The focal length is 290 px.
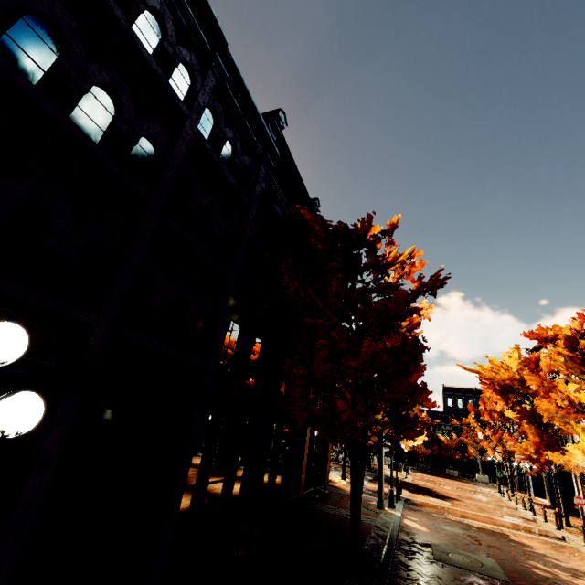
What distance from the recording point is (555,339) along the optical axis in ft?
49.9

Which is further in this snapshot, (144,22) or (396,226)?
(396,226)

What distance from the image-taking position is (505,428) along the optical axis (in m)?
41.8

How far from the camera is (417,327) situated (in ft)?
57.6

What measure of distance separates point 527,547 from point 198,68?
21.4m

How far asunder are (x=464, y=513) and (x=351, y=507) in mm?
14617

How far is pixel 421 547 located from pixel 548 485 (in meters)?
26.9

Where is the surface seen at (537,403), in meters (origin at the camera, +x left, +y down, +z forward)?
(-12.19, 5.51, 14.52)

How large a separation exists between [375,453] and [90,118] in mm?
48038

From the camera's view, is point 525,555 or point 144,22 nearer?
point 144,22

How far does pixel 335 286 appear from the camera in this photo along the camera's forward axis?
30.1 ft

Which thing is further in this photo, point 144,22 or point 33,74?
point 144,22

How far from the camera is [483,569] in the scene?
9328 millimetres

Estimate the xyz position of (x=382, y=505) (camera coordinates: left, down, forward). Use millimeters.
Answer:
(-4456, 10563, 14477)

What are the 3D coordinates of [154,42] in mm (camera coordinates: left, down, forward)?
(2898, -5232, 6121)

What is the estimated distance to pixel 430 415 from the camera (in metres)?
51.2

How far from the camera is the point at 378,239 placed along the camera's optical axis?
10.8 m

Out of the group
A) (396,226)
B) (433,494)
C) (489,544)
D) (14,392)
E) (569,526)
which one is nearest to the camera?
(14,392)

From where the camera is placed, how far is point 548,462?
714 inches

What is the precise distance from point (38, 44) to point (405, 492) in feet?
91.6

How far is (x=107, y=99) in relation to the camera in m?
5.16

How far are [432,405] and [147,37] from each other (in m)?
17.4

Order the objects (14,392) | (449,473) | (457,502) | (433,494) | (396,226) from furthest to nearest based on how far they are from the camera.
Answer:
(449,473), (433,494), (457,502), (396,226), (14,392)
